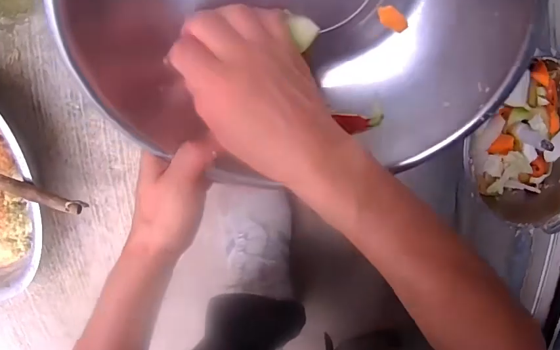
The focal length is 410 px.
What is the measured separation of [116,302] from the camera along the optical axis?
0.295 m

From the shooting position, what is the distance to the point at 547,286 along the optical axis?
0.459 meters

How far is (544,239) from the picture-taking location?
440mm

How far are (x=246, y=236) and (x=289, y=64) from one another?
301 millimetres

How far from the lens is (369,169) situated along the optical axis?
265 millimetres

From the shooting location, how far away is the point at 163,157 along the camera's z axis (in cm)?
28.2

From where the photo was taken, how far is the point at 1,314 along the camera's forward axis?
0.676 meters

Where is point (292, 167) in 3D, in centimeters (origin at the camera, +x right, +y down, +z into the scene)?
(0.8, -0.4, 25.8)

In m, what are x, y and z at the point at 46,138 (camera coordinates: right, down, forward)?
(-0.352, -0.053, 0.536)

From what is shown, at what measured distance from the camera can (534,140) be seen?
0.333 meters

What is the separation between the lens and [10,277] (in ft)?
1.715

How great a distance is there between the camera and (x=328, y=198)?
255 millimetres

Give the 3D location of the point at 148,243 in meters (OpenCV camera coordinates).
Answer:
(-0.097, 0.051, 0.284)
